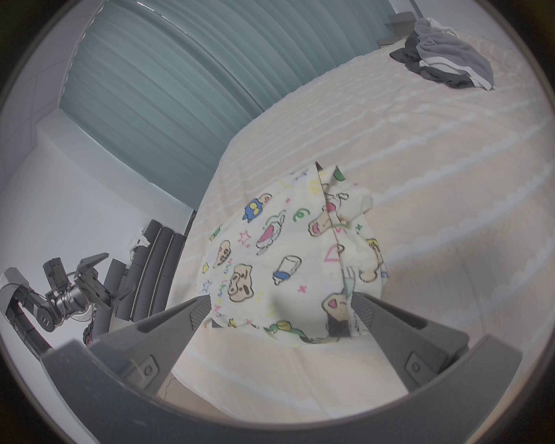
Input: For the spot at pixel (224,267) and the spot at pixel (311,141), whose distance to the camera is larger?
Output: The spot at pixel (311,141)
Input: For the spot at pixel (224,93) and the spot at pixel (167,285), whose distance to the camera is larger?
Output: The spot at pixel (167,285)
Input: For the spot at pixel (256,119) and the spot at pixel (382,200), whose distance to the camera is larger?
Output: The spot at pixel (256,119)
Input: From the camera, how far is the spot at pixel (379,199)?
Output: 16.5cm
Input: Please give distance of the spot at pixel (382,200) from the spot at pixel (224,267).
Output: 24.0cm
